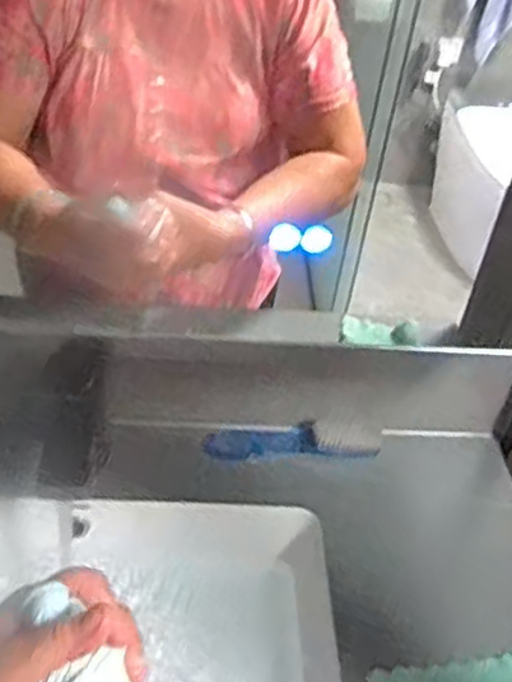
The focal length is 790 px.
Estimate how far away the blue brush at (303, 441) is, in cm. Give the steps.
Opposite edges: (202, 444), (381, 437)
Physical size across the view ~ 19.8 cm
Size in the image = sqrt((381 - 202)**2 + (444 - 437)**2) = 179 px
Distance from the camera = focal length * physical size / size in the image = 790 * 19.8 / 179 = 87.4 cm
